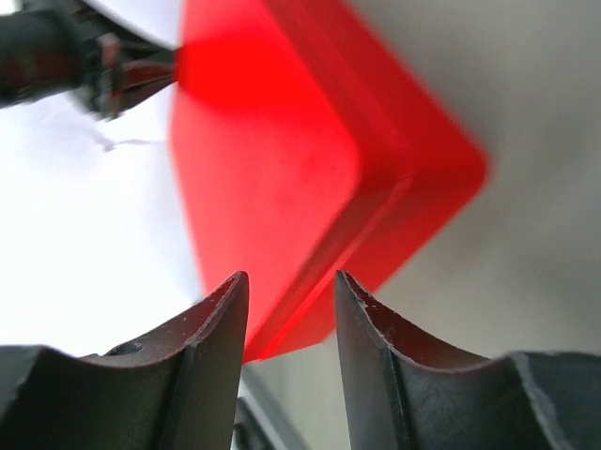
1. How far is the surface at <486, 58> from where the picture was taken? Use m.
0.160 m.
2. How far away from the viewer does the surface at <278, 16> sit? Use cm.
17.4 cm.
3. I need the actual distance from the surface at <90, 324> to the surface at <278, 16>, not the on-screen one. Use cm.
53.5 cm.
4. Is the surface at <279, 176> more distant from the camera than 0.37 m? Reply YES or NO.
NO.
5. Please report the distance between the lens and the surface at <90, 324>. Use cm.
54.1 cm.
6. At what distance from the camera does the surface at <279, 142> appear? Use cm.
17.4 cm.
